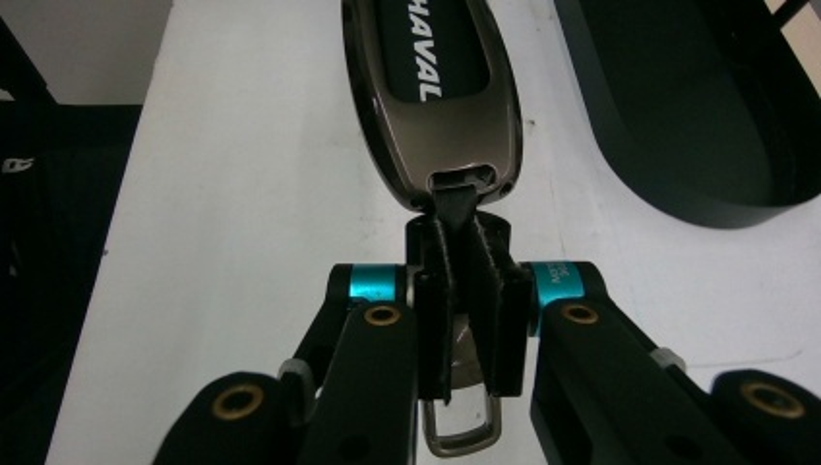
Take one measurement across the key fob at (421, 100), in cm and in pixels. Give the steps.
Physical size ≈ 3.5 cm
Opposite edges: (356, 109), (514, 89)
Size in pixels = √((514 - 356)² + (109 - 89)²) = 159 px
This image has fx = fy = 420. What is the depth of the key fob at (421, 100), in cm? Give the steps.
Depth = focal length × physical size / size in pixels = 420 × 3.5 / 159 = 9.2 cm
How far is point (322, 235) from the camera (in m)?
0.242
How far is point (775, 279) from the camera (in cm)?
26.2
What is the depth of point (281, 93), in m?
0.283
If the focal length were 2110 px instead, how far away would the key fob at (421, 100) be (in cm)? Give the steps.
Depth = focal length × physical size / size in pixels = 2110 × 3.5 / 159 = 46.4 cm
